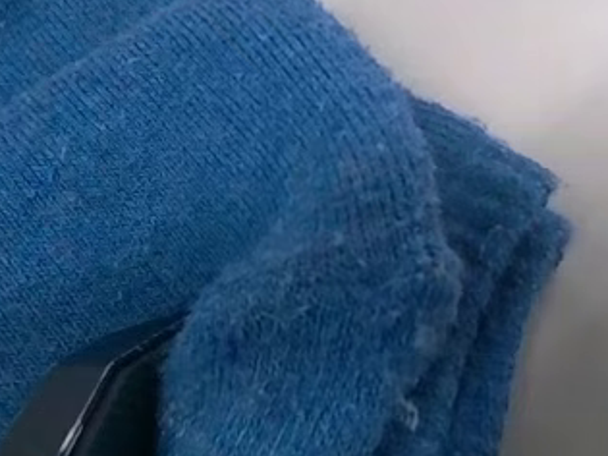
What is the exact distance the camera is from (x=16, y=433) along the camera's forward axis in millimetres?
71

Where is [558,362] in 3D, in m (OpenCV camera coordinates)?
(0.033, 0.017, 0.095)

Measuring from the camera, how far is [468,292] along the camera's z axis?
90 mm

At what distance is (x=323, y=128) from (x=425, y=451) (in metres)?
0.04

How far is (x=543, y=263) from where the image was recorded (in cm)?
9.8

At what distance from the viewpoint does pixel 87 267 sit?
0.10m

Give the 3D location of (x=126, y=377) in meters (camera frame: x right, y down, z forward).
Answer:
(-0.017, 0.014, 0.075)

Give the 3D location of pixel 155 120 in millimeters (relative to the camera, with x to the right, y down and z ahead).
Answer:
(-18, -13, 99)

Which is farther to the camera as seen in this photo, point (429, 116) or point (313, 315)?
point (429, 116)

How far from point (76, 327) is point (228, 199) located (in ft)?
0.08

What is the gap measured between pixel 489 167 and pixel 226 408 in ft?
0.15

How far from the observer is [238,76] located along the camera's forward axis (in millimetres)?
97

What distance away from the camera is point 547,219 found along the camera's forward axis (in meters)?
0.10

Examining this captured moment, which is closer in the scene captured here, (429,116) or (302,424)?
(302,424)

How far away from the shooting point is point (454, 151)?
0.320ft

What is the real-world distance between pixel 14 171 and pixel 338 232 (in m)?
0.04

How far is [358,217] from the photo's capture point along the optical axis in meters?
0.07

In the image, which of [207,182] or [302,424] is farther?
[207,182]

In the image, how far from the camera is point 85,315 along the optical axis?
0.313 feet
